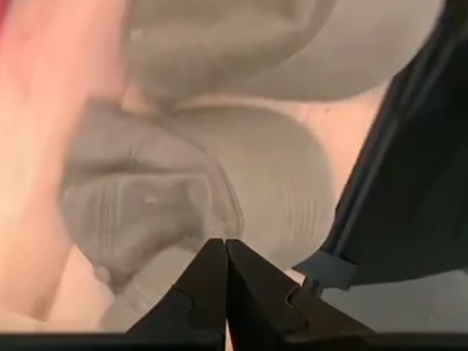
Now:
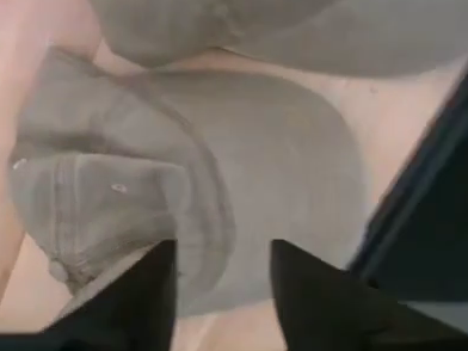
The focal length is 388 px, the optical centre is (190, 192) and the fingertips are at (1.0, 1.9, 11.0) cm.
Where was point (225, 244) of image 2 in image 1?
[238, 228]
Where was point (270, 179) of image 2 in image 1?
[264, 178]
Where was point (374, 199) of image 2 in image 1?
[338, 187]
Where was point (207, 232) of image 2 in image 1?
[225, 221]
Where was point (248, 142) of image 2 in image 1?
[246, 154]
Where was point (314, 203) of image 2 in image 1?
[297, 192]
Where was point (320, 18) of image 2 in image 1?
[288, 63]
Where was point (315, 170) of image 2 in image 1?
[295, 168]
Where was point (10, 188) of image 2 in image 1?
[59, 211]
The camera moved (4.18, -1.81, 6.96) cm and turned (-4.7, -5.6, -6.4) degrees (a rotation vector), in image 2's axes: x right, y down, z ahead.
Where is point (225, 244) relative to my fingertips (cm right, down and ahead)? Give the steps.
In image 1: (238, 228)
Lens distortion: small
With the camera's turn undone = (238, 228) rotated by (4.7, 5.6, 6.4) degrees = (274, 204)
Shift in x = 274 - 225 = 49 px
Pixels from centre = 274 - 190 = 84 px
Depth = (focal length * move right - pixels from centre * move ahead) / shift = (388 * 4.18 - 84 * 6.96) / 49 = (1621.84 - 584.64) / 49 = 1037.2 / 49 = 21.2 cm
Right of the camera = (x - centre x) * depth / focal length = (225 - 190) * 21.2 / 388 = 1.9 cm
Down from the camera = (y - centre y) * depth / focal length = (244 - 192) * 21.2 / 388 = 2.8 cm
Offset = (right, down, depth) - fingertips = (1.9, 2.8, 21.2) - (1.0, 1.9, 11.0) = (0.9, 0.9, 10.2) cm
Would the fingertips close on that exact spot? no
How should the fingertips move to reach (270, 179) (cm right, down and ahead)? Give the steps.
In image 1: (264, 178)
Lens distortion: small
With the camera's turn undone = (264, 178) rotated by (4.7, 5.6, 6.4) degrees = (308, 156)
Shift in x = 308 - 270 = 38 px
Pixels from centre = 308 - 190 = 118 px
Depth = (focal length * move right - pixels from centre * move ahead) / shift = (388 * 4.18 - 118 * 6.96) / 38 = (1621.84 - 821.28) / 38 = 800.56 / 38 = 21.1 cm
Right of the camera = (x - centre x) * depth / focal length = (270 - 190) * 21.1 / 388 = 4.4 cm
Down from the camera = (y - centre y) * depth / focal length = (179 - 192) * 21.1 / 388 = -0.7 cm
Offset = (right, down, depth) - fingertips = (4.4, -0.7, 21.1) - (1.0, 1.9, 11.0) = (3.4, -2.6, 10.1) cm
Would the fingertips close on that exact spot? no
